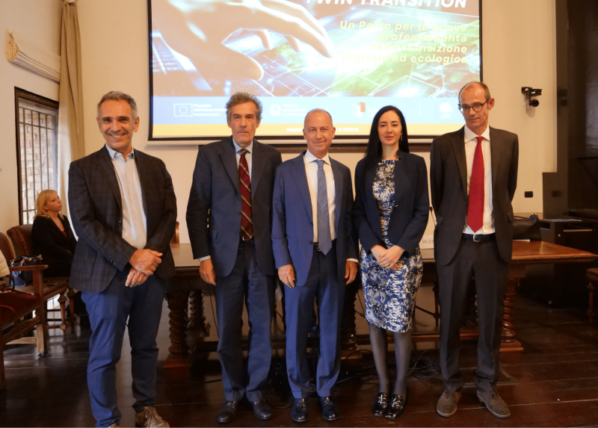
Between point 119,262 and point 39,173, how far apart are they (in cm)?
353

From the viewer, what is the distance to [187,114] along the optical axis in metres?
5.18

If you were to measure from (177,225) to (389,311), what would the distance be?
276 centimetres

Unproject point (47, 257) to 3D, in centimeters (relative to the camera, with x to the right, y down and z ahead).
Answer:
(-236, 41, 415)

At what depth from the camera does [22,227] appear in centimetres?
409

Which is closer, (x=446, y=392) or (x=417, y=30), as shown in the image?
(x=446, y=392)

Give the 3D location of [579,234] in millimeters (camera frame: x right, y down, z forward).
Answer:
(2878, 215, 4535)

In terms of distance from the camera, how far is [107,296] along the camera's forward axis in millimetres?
2115

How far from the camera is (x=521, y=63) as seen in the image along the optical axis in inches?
223

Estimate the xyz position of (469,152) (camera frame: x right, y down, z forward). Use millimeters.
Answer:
(943, -340, 2453)

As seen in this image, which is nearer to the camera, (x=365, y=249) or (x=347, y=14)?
(x=365, y=249)

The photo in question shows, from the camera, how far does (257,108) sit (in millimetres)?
2393

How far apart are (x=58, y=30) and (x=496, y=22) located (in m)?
5.30

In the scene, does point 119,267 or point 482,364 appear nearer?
point 119,267

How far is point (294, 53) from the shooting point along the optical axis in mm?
5285

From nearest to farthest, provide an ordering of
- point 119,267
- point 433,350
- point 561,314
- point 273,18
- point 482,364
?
point 119,267 < point 482,364 < point 433,350 < point 561,314 < point 273,18

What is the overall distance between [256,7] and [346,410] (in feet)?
14.8

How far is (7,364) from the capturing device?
330 cm

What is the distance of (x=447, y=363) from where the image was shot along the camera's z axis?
250 cm

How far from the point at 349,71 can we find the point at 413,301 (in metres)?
3.64

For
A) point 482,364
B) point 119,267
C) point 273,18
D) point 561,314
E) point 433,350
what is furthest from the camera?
point 273,18

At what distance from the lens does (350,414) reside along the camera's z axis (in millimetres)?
2469

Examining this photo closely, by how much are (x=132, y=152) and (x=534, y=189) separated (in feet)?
17.4
